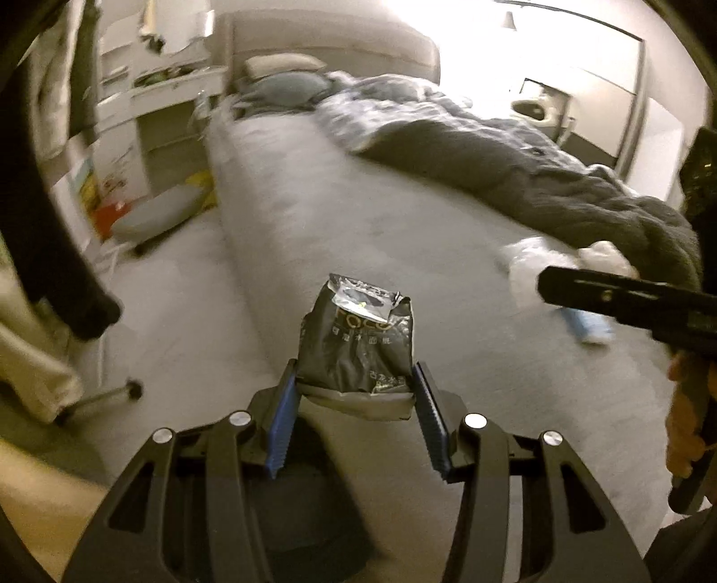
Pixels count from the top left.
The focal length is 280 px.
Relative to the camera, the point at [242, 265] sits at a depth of 58.5 centimetres.
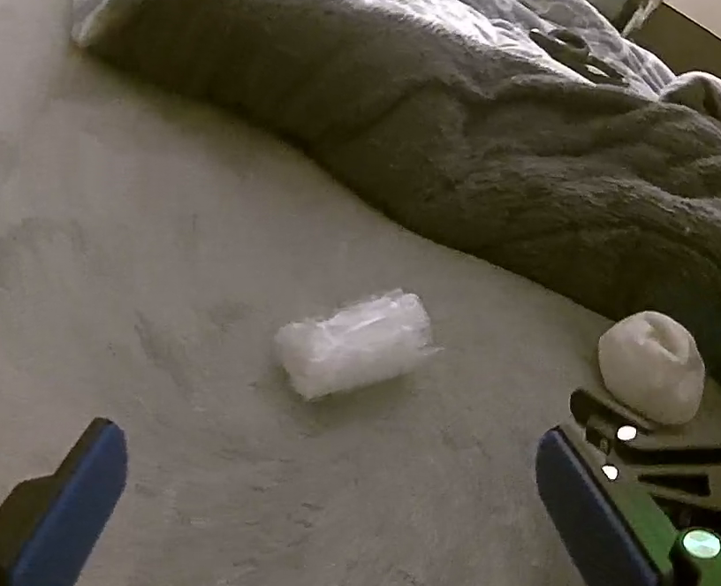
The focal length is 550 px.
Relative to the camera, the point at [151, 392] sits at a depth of 19.4 centimetres.
